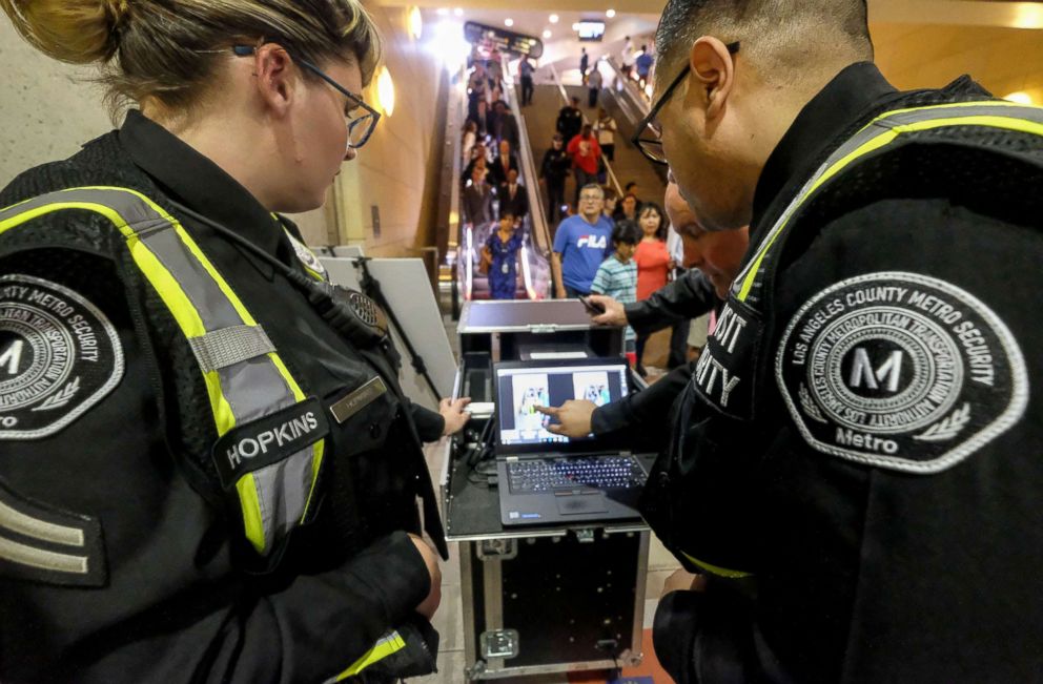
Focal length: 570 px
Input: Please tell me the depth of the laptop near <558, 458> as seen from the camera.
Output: Roughly 115.0 centimetres from the viewpoint.
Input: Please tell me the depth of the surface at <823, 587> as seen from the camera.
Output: Roughly 47.2 centimetres from the viewpoint.
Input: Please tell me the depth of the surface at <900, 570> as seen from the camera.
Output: Roughly 43.5 centimetres from the viewpoint.
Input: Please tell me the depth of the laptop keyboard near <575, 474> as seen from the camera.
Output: Roughly 110.1 centimetres from the viewpoint.
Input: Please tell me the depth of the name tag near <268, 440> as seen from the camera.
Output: Roughly 55.7 centimetres from the viewpoint.
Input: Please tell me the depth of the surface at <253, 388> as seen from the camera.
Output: Roughly 55.5 centimetres from the viewpoint.
